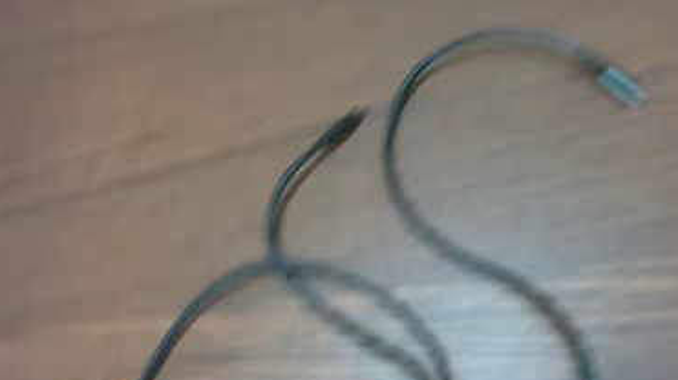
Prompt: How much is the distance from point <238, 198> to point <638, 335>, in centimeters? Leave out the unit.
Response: 23.2

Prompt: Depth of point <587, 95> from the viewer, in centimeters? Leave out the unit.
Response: 33.3

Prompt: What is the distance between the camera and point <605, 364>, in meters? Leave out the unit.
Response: 0.274

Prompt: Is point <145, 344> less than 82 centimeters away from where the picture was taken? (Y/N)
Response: Y

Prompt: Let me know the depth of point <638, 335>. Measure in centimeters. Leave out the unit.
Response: 27.5

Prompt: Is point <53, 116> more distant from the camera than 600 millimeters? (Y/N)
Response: N

